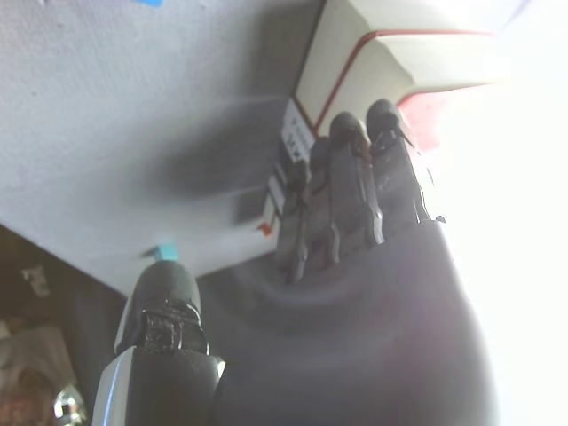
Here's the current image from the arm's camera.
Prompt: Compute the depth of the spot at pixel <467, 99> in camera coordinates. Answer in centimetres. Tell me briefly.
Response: Relative to the camera, the spot at pixel <467, 99> sits at a depth of 17.2 centimetres.

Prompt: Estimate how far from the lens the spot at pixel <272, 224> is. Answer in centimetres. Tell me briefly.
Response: The range from the camera to the spot at pixel <272, 224> is 41.1 centimetres.

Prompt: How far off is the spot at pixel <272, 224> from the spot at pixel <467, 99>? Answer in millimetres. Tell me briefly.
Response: Straight-line distance, the spot at pixel <467, 99> to the spot at pixel <272, 224>: 286 millimetres.

